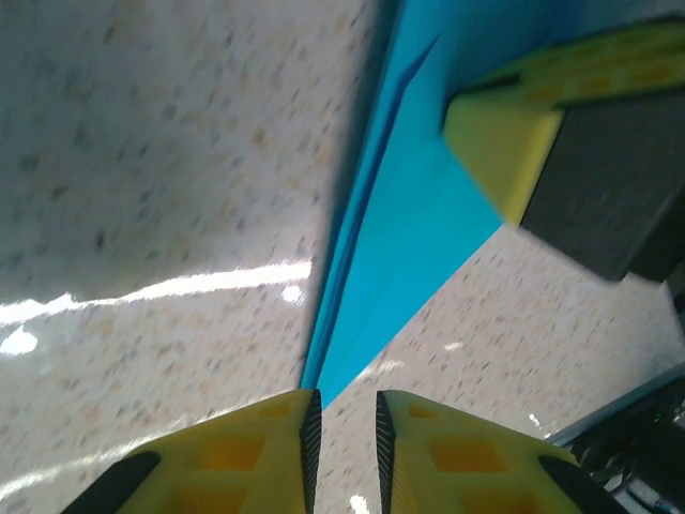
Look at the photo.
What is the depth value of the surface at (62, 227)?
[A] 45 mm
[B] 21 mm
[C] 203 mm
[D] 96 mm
[D] 96 mm
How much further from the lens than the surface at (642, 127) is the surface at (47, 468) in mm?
25 mm
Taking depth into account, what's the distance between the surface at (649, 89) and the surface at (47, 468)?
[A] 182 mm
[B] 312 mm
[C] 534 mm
[A] 182 mm
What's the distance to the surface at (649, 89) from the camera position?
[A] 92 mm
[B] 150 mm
[A] 92 mm
